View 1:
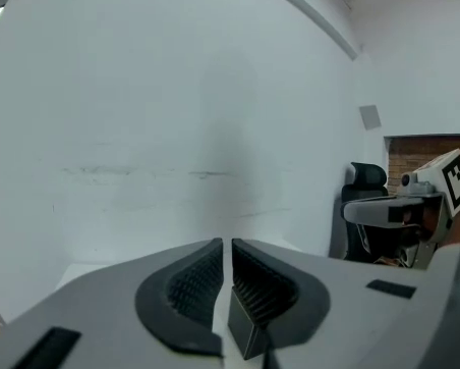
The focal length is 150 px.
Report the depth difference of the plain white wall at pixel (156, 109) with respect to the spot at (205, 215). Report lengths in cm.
-11.8
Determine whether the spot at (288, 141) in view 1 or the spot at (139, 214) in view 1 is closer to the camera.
spot at (139, 214) in view 1
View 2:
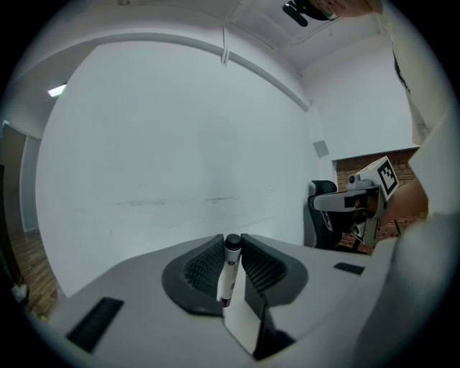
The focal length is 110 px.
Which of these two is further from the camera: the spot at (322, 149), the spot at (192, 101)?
spot at (322, 149)
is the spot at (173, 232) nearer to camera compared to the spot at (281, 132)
Yes.
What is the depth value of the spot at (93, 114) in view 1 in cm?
29.0
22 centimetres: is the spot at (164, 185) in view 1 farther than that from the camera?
Yes.
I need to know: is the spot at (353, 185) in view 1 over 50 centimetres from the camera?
Yes.
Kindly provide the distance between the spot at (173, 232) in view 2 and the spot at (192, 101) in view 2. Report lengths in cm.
59.1
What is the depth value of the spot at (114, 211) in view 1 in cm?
35.7
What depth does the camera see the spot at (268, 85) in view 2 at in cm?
76.6
